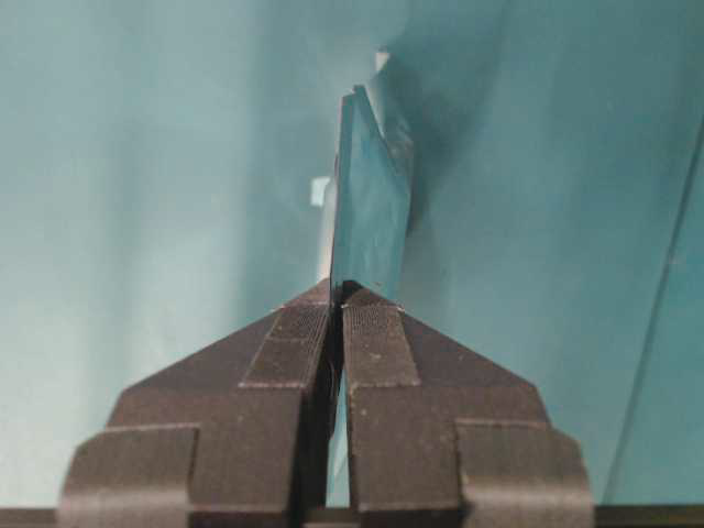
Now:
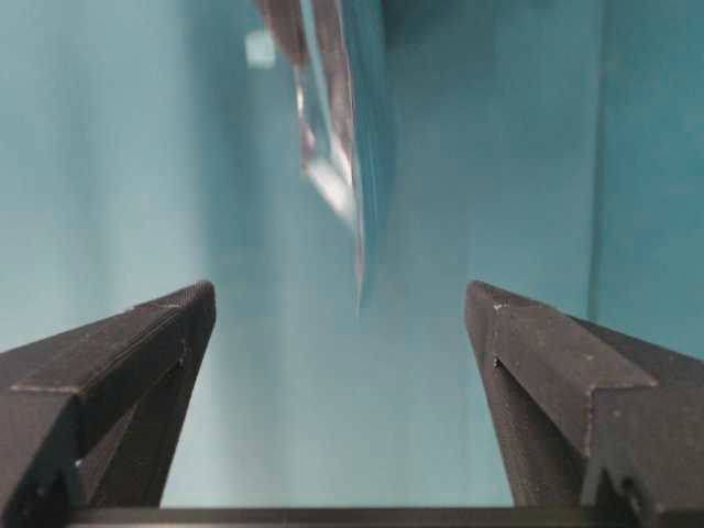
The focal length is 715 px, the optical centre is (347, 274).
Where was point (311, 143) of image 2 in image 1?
hidden
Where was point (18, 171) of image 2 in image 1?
[51, 277]
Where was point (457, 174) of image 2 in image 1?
[495, 348]
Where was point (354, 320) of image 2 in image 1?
hidden
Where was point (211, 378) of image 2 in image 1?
hidden
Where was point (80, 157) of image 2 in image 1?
[117, 275]
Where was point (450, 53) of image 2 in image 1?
[512, 235]
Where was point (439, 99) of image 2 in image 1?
[492, 276]
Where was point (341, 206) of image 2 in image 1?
hidden
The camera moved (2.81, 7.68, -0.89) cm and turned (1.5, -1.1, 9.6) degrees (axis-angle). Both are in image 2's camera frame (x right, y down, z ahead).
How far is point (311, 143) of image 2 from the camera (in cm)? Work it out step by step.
In image 1: hidden, so can't triangulate
Depth by eye ≈ 32.3 cm
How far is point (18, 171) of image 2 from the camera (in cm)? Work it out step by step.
In image 1: (51, 277)
Lens distortion: small
With the camera's turn undone = (51, 277) rotated by (-1.5, 1.1, -9.6) degrees = (73, 343)
Shift in y = 343 − 171 = 172 px
Pixels from centre = 343 − 274 = 69 px
Depth = (focal length × move down − pixels from centre × move ahead) / shift = (715 × 7.68 − 69 × (-0.89)) / 172 = (5491.2 − (-61.41)) / 172 = 5552.61 / 172 = 32.3 cm
